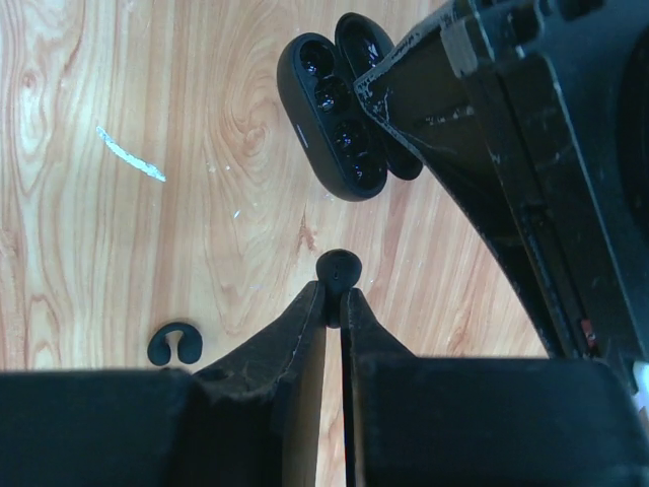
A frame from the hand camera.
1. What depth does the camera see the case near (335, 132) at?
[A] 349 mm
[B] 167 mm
B
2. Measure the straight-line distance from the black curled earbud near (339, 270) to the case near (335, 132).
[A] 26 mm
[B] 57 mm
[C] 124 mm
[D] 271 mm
B
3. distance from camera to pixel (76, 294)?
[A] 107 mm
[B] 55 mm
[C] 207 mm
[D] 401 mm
C
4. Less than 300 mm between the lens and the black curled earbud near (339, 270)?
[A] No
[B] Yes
B
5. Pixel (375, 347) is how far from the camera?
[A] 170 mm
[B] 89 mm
B
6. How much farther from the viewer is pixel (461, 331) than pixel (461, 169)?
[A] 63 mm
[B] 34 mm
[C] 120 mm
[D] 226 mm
D
